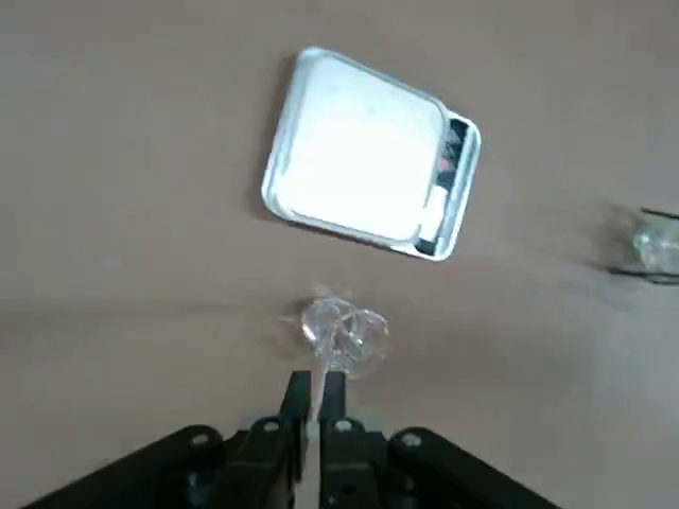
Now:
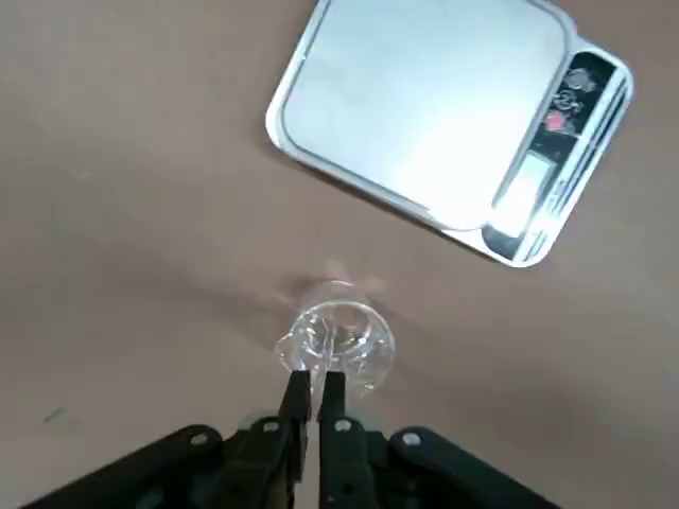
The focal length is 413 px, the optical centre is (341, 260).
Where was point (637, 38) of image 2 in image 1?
[474, 102]
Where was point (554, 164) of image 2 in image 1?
[447, 190]
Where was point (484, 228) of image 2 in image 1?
[414, 239]
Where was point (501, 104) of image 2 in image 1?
[414, 161]
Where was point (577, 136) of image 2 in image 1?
[455, 170]
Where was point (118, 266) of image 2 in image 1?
[155, 328]
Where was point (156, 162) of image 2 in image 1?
[173, 239]
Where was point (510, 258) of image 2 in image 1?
[433, 254]
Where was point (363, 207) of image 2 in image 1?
[332, 240]
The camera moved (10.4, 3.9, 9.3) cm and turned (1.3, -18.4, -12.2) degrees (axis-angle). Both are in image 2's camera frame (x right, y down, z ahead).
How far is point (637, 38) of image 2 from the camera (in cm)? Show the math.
Same point in image 1: (474, 102)
Lens distortion: small
Without the rotation = (474, 102) rotated by (-1.3, 18.4, 12.2) degrees = (679, 136)
Disparity in y = 136 - 38 = 98 px
Pixels from centre = 136 - 260 = -124 px
Depth = (focal length * move down - pixels from centre * move ahead) / disparity = (413 * 3.9 - (-124) * 9.3) / 98 = (1610.7 - (-1153.2)) / 98 = 2763.9 / 98 = 28.2 cm
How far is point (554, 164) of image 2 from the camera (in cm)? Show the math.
Same point in image 1: (447, 190)
Lens distortion: small
Without the rotation = (447, 190) rotated by (-1.3, 18.4, 12.2) degrees = (620, 233)
Disparity in y = 233 - 164 = 69 px
Pixels from centre = 233 - 260 = -27 px
Depth = (focal length * move down - pixels from centre * move ahead) / disparity = (413 * 3.9 - (-27) * 9.3) / 69 = (1610.7 - (-251.1)) / 69 = 1861.8 / 69 = 27.0 cm
